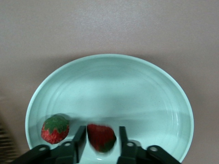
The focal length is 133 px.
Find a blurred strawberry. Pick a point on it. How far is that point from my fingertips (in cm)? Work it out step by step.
Where the fingertips would meet: at (102, 133), depth ≈ 16.4 cm
Blurred strawberry: at (101, 137), depth ≈ 14.1 cm
Forward = object depth - fingertip depth = 14.1 - 16.4 = -2.3 cm
Right of the fingertips ≈ 0.1 cm
Down from the fingertips ≈ -0.4 cm
Total distance = √(forward² + right² + down²) = √((-2.3)² + 0.1² + (-0.4)²) = 2.3 cm
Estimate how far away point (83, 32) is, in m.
0.148
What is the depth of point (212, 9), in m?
0.141
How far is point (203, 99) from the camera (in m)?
0.172
